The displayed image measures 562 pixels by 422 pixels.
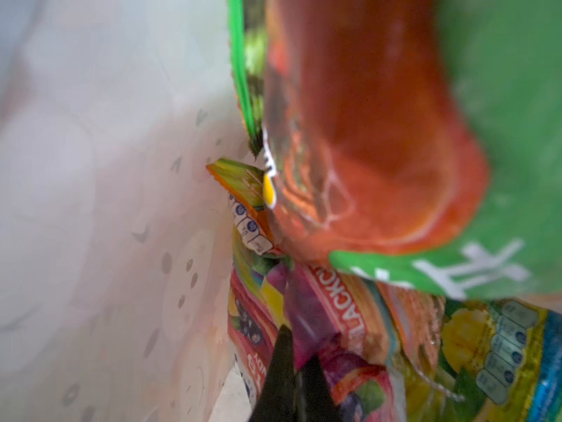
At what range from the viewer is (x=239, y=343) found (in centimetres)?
12.6

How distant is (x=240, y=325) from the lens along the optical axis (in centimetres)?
12.3

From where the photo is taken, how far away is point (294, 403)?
0.065 m

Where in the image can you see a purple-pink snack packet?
(312,314)

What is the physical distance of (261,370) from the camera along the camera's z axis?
0.112 metres

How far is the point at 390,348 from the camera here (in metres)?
0.075

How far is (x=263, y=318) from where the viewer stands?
0.350 feet
